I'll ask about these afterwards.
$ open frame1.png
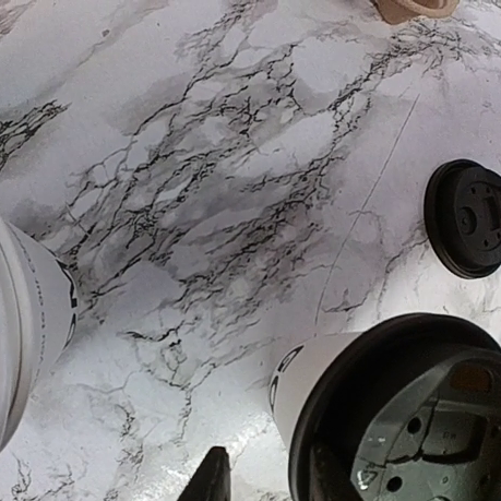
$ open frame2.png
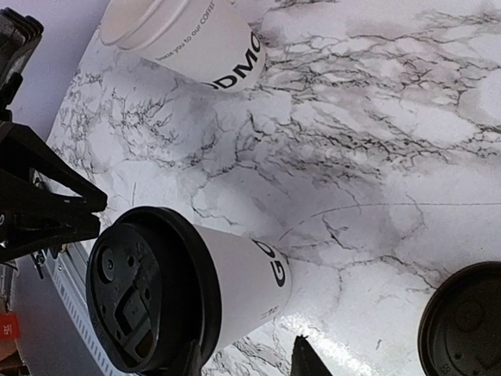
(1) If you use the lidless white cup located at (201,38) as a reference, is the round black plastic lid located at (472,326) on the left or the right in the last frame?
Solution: Right
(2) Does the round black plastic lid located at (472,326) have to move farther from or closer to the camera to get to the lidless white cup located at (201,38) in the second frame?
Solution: Farther
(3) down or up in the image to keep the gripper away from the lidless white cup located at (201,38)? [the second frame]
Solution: Down
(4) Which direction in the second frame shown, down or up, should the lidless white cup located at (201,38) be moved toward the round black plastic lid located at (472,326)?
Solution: Down
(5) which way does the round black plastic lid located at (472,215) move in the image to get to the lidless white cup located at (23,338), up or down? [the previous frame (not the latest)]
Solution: Down
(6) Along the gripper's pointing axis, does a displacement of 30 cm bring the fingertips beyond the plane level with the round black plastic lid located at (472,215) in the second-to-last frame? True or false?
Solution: True
